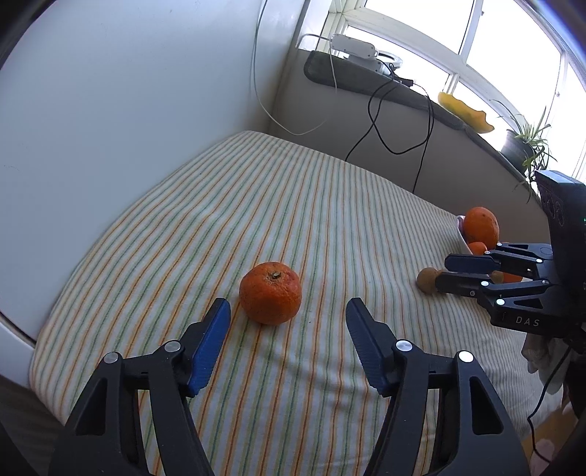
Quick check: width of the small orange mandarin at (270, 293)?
36 mm

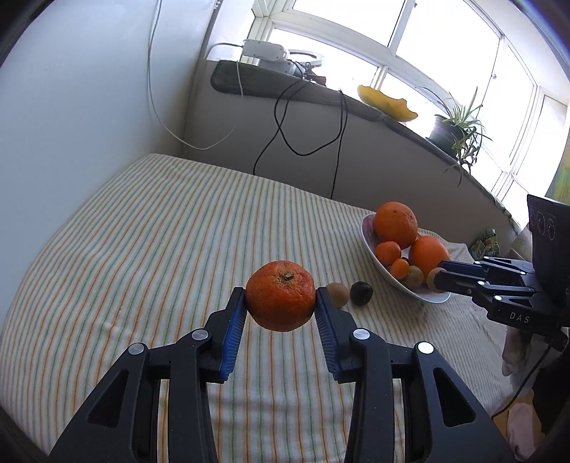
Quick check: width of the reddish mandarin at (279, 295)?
35 mm

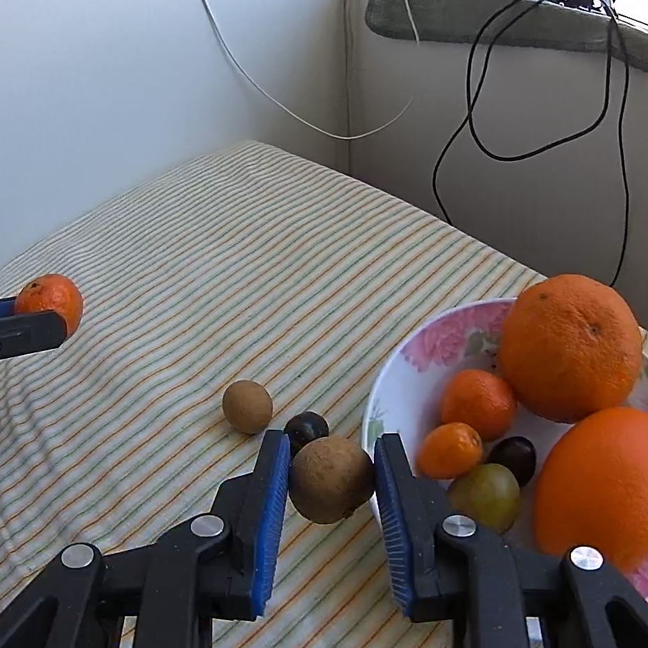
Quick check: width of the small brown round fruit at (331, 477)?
25 mm

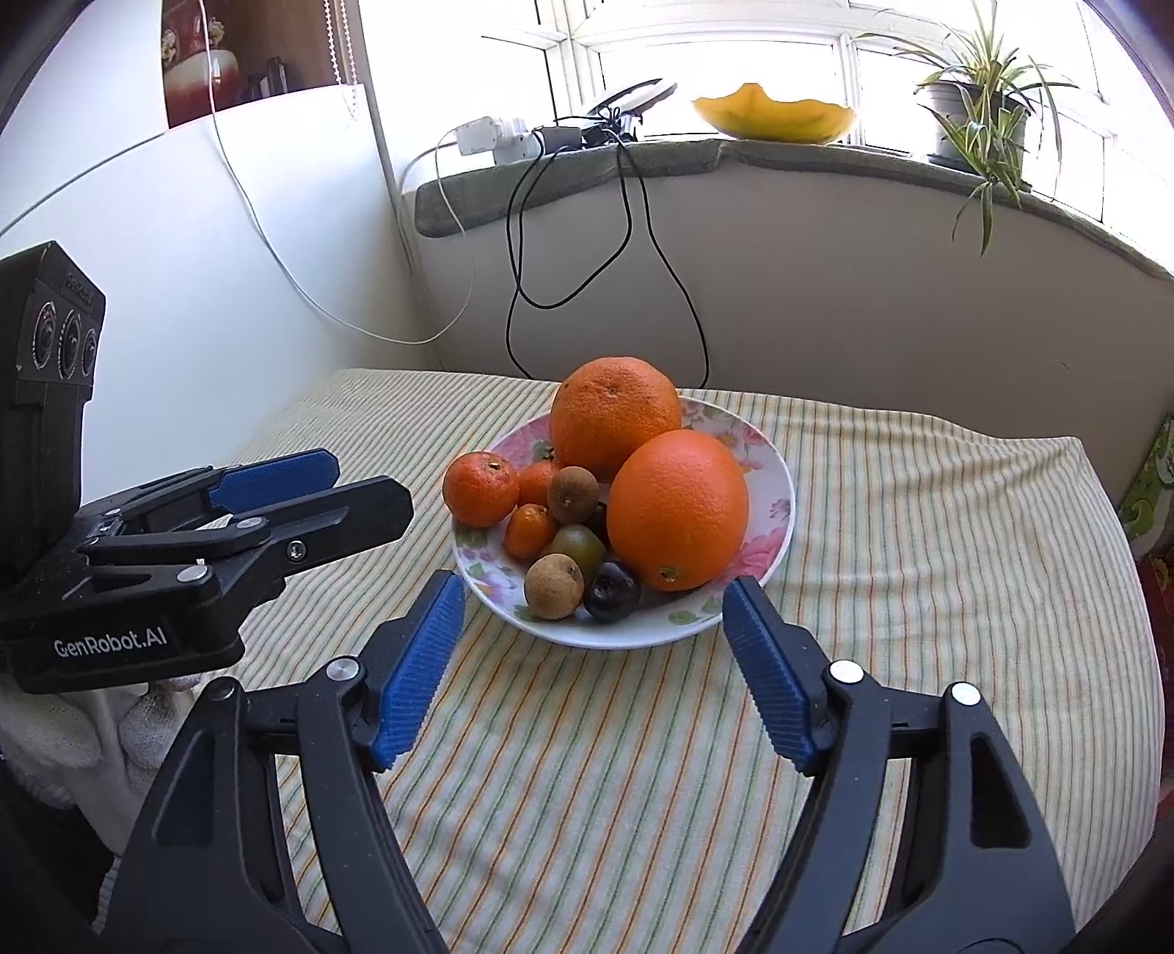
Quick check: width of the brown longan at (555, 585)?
25 mm

